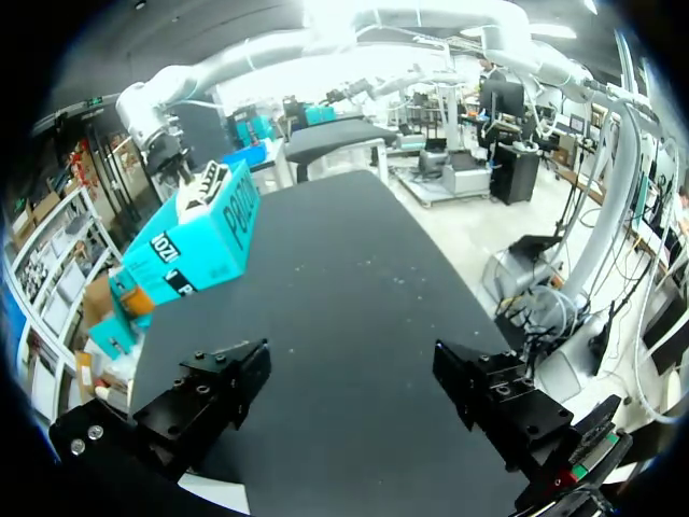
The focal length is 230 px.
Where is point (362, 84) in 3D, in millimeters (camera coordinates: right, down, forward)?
(68, -1128, 1095)

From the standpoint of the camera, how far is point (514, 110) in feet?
4.163

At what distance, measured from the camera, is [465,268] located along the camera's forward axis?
1312mm

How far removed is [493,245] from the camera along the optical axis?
56.33 inches

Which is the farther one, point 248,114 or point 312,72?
point 312,72

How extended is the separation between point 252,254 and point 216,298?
0.135 meters

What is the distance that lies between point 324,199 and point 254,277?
313 millimetres

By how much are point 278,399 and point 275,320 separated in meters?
0.132

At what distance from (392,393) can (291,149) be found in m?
1.483

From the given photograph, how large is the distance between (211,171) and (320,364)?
18.67 inches

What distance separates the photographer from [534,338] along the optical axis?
0.761 m

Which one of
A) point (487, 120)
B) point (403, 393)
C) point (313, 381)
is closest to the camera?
point (403, 393)

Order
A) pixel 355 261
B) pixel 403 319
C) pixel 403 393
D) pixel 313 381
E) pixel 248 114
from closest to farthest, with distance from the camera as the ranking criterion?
pixel 403 393, pixel 313 381, pixel 403 319, pixel 355 261, pixel 248 114

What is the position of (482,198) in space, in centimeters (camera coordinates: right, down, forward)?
(128.6, -65.0, 190.1)

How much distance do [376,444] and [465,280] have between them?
1.241 metres

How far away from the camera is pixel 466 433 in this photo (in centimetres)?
18.1

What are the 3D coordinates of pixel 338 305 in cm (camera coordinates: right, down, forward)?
(-2.0, 6.3, 35.2)

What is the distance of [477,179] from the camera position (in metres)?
1.729

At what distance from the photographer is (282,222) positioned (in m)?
0.570

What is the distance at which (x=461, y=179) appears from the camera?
1.711 m

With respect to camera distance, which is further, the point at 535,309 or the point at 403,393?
the point at 535,309

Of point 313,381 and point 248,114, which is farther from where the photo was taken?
point 248,114

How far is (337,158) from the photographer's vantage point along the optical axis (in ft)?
10.042
